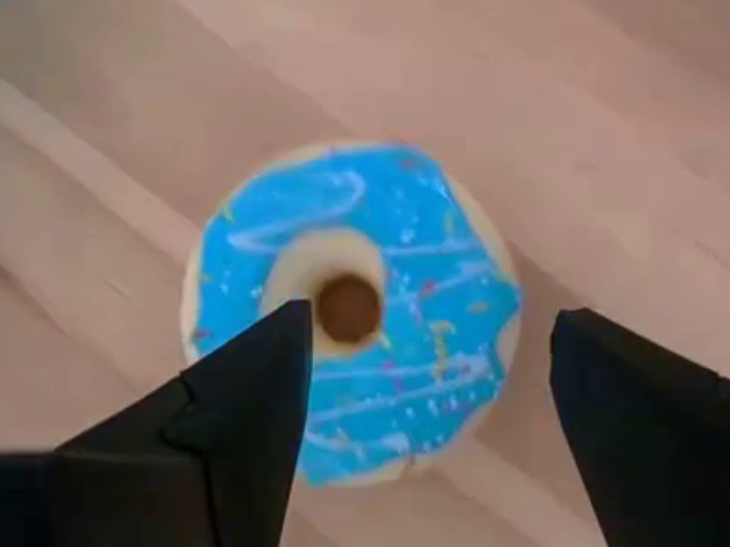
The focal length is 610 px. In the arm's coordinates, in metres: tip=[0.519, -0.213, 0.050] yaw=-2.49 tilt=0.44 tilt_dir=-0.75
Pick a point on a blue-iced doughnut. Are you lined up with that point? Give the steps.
Blue-iced doughnut: at (351, 306)
Spot straight below the gripper: (436, 315)
Gap right in the picture ≈ -0.021 m
Gap up in the picture ≈ 0.001 m
Picture right, in the arm's axes = (cos(yaw), sin(yaw)) = (cos(-2.49), sin(-2.49)) = (-0.795, -0.606)
Picture up, in the arm's axes = (-sin(yaw), cos(yaw)) = (0.606, -0.795)
Move = gap right × picture right + gap up × picture up = -0.021 × (-0.795, -0.606) + 0.001 × (0.606, -0.795) = (0.017, 0.012) m
Target = tip + move = (0.519, -0.213) + (0.017, 0.012) = (0.536, -0.201) m
Distance to move = √(0.017² + 0.012²) = 0.021 m
Lined up (within 0.02 m)? 0.021 ≥ 0.02, so no
